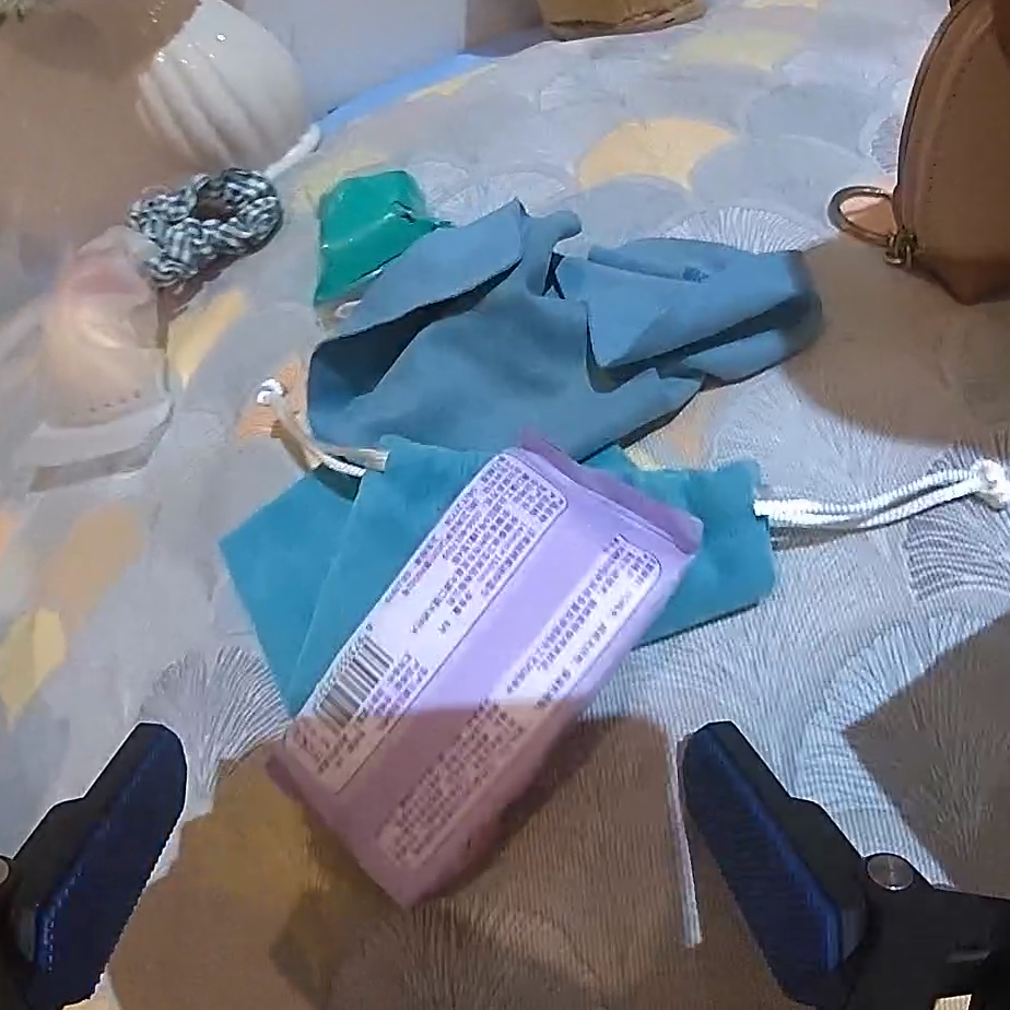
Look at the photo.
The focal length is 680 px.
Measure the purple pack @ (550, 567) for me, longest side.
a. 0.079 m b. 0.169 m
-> a. 0.079 m
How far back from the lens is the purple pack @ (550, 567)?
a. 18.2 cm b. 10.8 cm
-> b. 10.8 cm
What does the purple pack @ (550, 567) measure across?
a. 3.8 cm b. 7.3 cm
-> a. 3.8 cm
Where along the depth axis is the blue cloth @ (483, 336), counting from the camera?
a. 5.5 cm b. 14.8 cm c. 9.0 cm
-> b. 14.8 cm
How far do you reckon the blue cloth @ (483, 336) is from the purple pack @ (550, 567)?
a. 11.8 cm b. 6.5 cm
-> b. 6.5 cm
